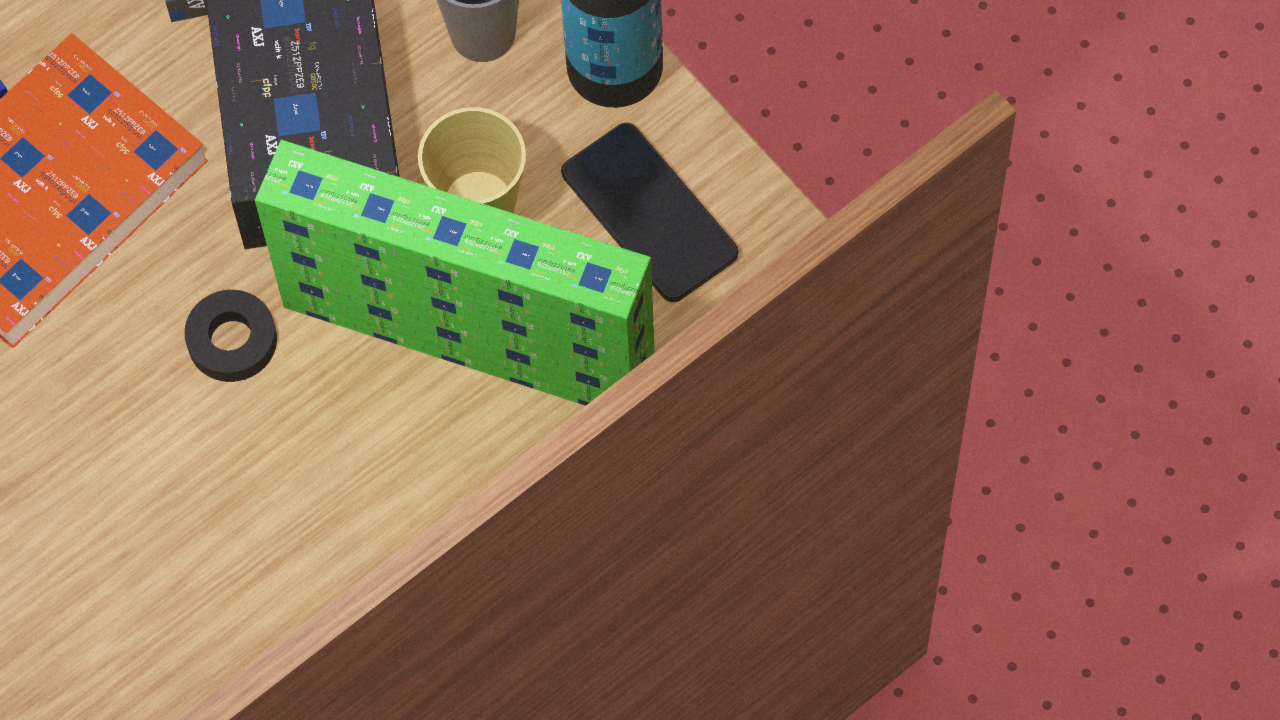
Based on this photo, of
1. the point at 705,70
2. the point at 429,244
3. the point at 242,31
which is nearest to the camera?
the point at 429,244

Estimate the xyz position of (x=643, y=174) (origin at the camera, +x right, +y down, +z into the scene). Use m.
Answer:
(0.003, -0.143, 2.902)

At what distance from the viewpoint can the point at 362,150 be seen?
2.829 m

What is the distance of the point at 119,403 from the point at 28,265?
0.416 feet

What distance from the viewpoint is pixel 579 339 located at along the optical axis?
107.03 inches

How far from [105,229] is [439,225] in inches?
12.75

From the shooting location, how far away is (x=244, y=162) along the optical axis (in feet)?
9.276

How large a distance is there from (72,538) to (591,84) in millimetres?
528

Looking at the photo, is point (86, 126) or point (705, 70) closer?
point (86, 126)

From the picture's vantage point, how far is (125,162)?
2890 mm

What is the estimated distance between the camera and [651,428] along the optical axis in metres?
2.444

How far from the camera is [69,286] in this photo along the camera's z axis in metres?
2.877

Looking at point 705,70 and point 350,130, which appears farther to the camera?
point 705,70

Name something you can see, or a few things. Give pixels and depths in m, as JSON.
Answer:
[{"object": "cup", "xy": [474, 157], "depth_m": 2.893}]

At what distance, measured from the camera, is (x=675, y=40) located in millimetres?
3768

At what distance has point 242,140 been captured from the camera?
9.299ft

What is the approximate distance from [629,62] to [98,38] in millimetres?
431

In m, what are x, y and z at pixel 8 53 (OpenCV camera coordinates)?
(-0.497, -0.241, 2.962)
